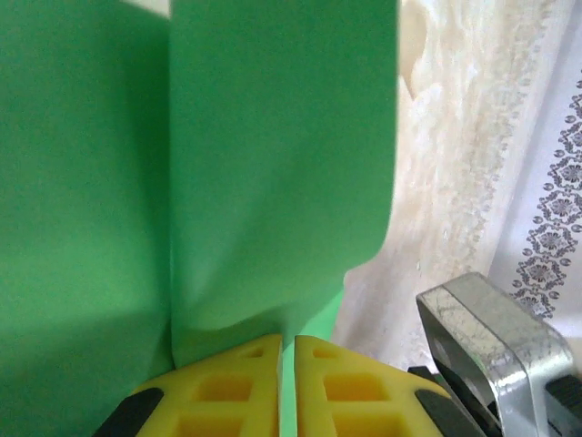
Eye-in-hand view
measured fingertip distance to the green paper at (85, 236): 6.1 centimetres
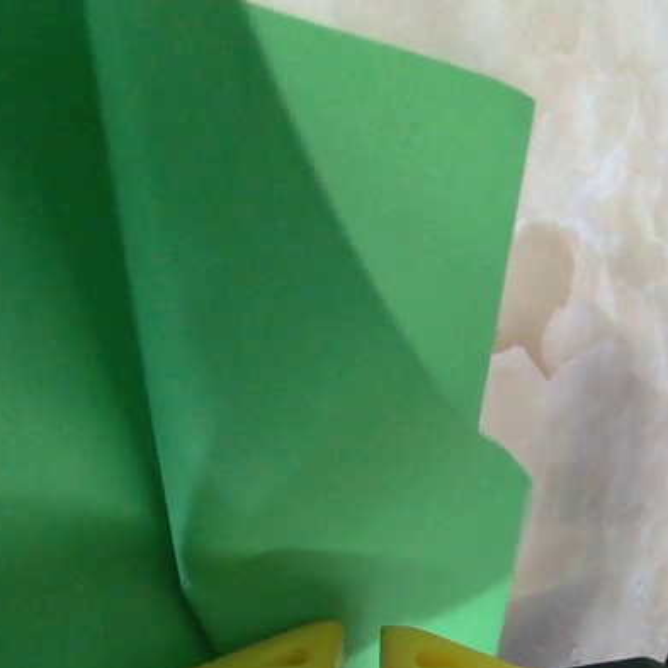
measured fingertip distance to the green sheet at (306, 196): 6.2 centimetres
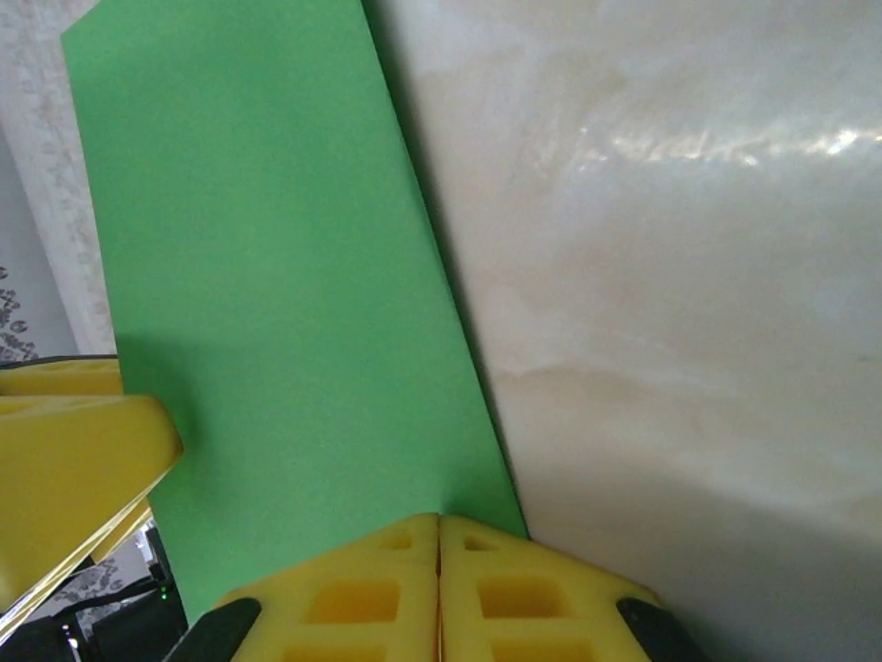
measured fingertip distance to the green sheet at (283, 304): 5.0 centimetres
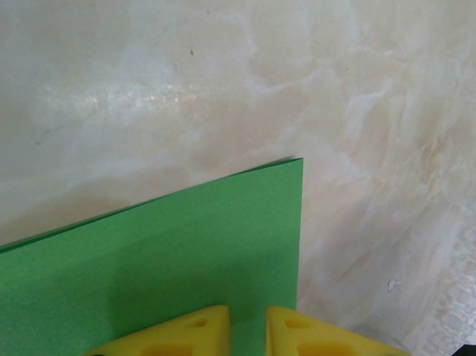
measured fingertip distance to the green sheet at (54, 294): 5.1 centimetres
